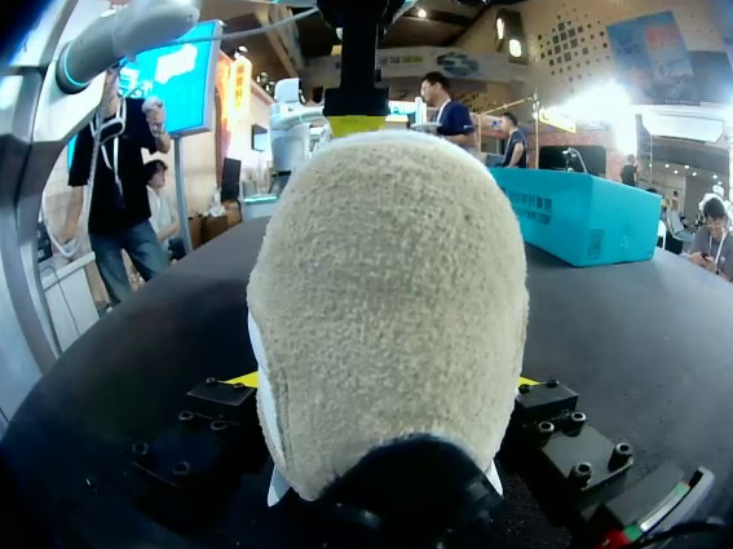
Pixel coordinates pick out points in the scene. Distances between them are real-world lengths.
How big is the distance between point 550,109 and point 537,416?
6.698 m

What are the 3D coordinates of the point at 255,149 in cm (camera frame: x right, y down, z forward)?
(-221.7, -243.5, 462.4)

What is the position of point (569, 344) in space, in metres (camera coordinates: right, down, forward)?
(0.159, 0.057, 0.166)

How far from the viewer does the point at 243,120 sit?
4069 mm

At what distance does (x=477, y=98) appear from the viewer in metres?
5.127

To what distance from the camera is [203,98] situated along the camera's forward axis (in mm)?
958

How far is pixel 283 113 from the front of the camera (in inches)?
56.10

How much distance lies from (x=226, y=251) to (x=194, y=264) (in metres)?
0.077

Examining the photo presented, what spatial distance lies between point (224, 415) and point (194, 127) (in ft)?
4.759

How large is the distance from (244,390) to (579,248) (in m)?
0.431

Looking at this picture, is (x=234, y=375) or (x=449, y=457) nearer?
(x=449, y=457)

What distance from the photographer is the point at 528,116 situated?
4.582 meters

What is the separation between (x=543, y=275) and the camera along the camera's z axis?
0.299 m

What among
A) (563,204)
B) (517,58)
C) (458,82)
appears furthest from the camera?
(458,82)

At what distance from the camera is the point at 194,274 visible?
13.51 inches

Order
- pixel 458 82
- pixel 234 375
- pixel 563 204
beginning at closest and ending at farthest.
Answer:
1. pixel 234 375
2. pixel 563 204
3. pixel 458 82

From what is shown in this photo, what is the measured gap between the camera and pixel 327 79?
551.9 centimetres

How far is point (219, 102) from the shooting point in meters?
3.391

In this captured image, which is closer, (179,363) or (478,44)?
(179,363)

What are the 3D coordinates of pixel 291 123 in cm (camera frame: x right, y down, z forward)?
(-48.3, -94.0, 147.0)

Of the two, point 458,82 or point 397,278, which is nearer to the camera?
point 397,278

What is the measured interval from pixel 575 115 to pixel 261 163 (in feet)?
21.715

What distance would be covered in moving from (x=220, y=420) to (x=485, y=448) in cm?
7.5
